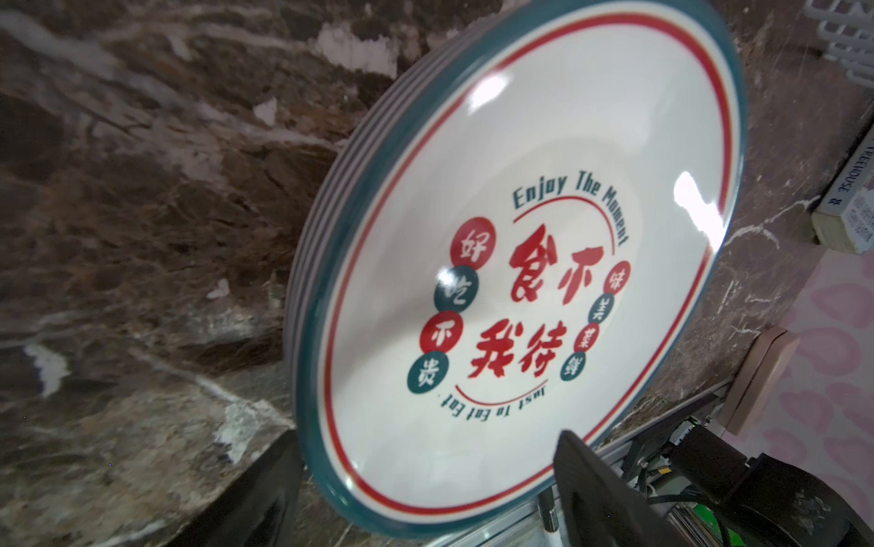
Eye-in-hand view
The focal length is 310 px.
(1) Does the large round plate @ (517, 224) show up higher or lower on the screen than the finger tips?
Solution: Higher.
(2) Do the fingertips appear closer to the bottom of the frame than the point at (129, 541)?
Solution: No.
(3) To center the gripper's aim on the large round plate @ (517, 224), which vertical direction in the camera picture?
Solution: Up.
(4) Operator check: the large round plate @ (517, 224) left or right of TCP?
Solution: Right.
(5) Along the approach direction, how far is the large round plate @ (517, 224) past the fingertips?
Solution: 44 mm.
